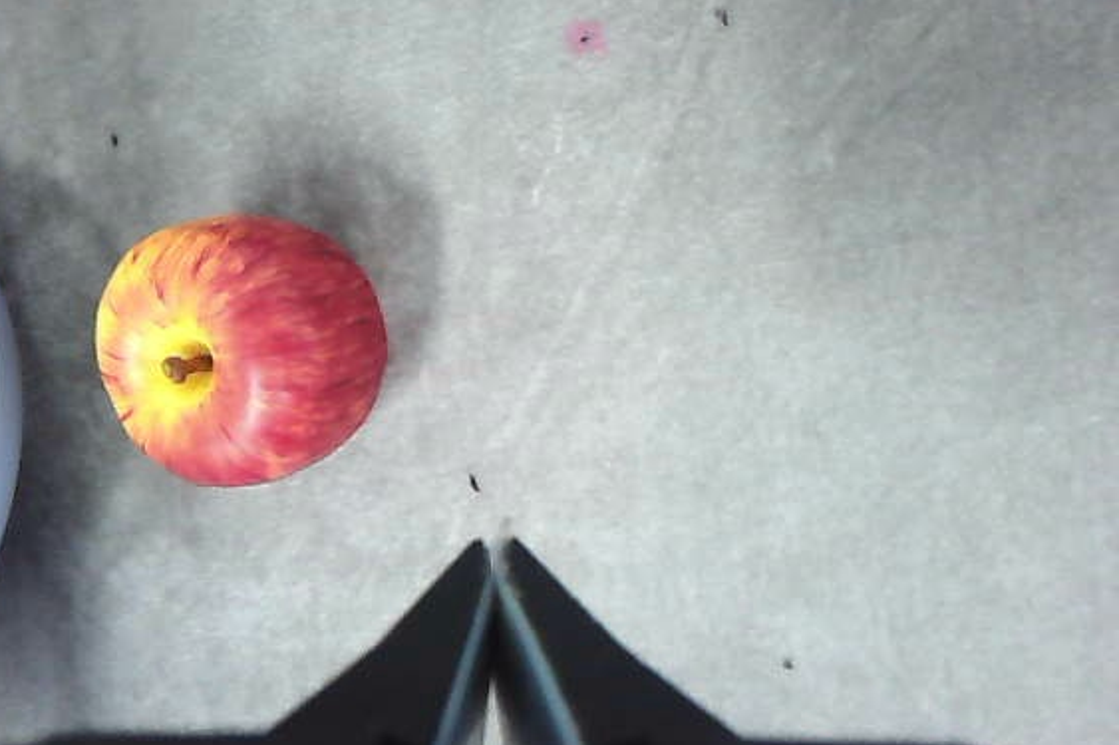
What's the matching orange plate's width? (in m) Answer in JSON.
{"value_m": null}

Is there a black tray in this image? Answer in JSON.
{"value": false}

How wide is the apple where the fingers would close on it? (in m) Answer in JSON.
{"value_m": 0.076}

